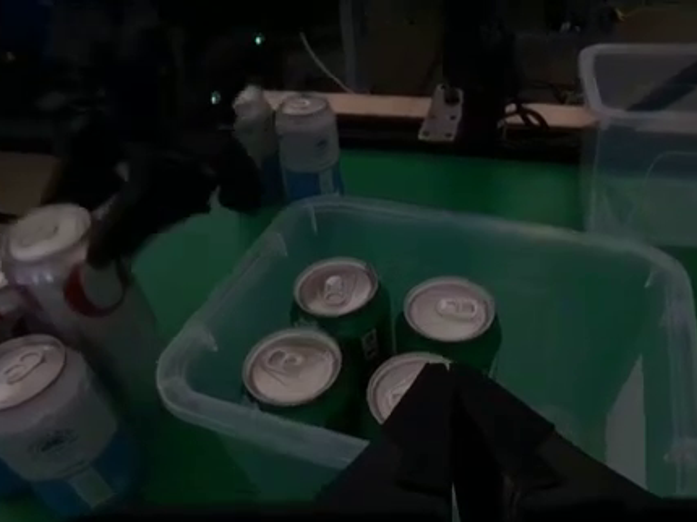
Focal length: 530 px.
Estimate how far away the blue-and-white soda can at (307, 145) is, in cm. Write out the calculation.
Actual span ≈ 6.3 cm
Endpoints: (280, 149), (338, 141)
Apparent span = √((338 - 280)² + (149 - 141)²) = 59 px
Distance from the camera = focal length × actual span / apparent span = 530 × 6.3 / 59 = 56.6 cm
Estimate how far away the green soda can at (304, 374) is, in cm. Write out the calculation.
Actual span ≈ 6.4 cm
Endpoints: (244, 360), (354, 387)
Apparent span = √((354 - 244)² + (387 - 360)²) = 113 px
Distance from the camera = focal length × actual span / apparent span = 530 × 6.4 / 113 = 30.0 cm
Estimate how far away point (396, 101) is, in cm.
82.2
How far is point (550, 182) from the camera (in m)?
0.654
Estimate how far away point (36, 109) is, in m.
2.523
